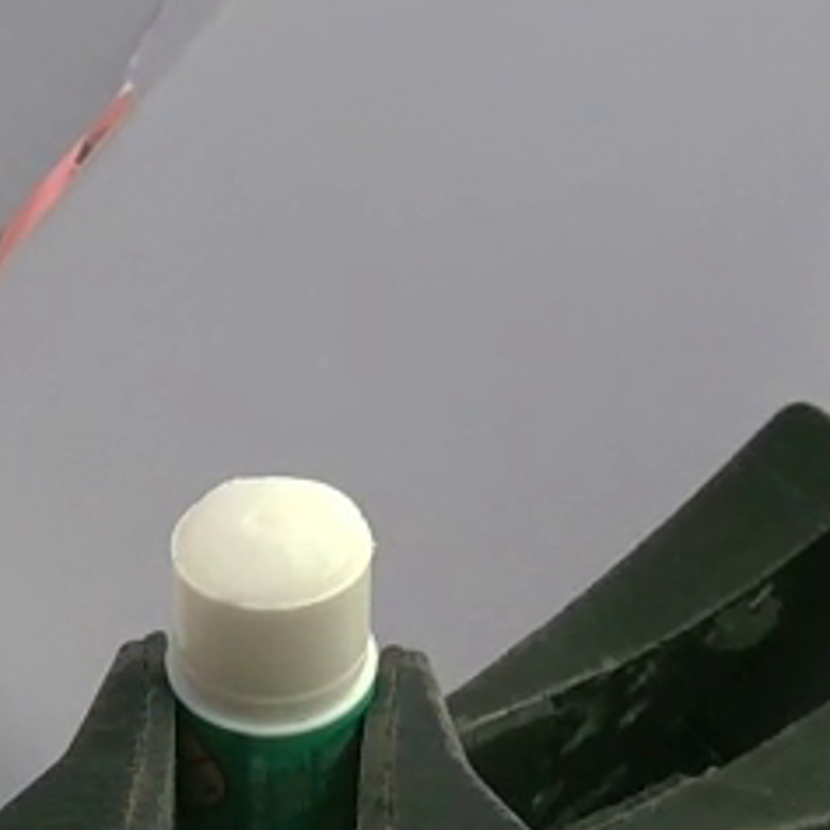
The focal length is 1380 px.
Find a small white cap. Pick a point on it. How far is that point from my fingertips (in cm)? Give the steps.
Where the fingertips would meet: at (289, 681), depth ≈ 14.9 cm
Small white cap: at (274, 649), depth ≈ 11.7 cm
Ahead = object depth − fingertip depth = 11.7 − 14.9 = -3.2 cm
Right of the fingertips ≈ 0.0 cm
Down from the fingertips ≈ -0.7 cm
Straight-line distance = √(ahead² + right² + down²) = √((-3.2)² + 0.0² + (-0.7)²) = 3.3 cm
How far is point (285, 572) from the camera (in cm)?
11.7
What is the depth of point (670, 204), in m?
0.76
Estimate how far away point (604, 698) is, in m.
0.19
